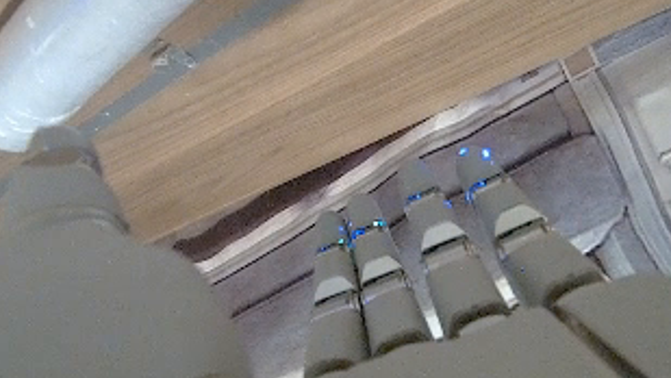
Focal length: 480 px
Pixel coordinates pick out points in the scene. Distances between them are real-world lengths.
Input: Let me check the distance from the spot at pixel (659, 263) to the spot at pixel (348, 129).
Output: 28.9cm
Input: Let me check the distance from the spot at pixel (483, 103) to the spot at pixel (587, 129).
Output: 9.8cm
Input: Let me check the distance from the spot at pixel (378, 31) to the spot at pixel (257, 38).
Output: 8.5cm
Input: How much distance separates the camera from the spot at pixel (378, 31)?
Output: 33.6cm
Input: Order the spot at pixel (257, 38) and the spot at pixel (587, 129) by distance to the camera: which is closest?
Output: the spot at pixel (257, 38)
Input: Next: the spot at pixel (483, 103) or the spot at pixel (659, 263), which is closer to the camera?
Output: the spot at pixel (659, 263)
Input: Quick sanity check: the spot at pixel (348, 129) more than 22cm out from the camera? (Y/N)
Output: Y
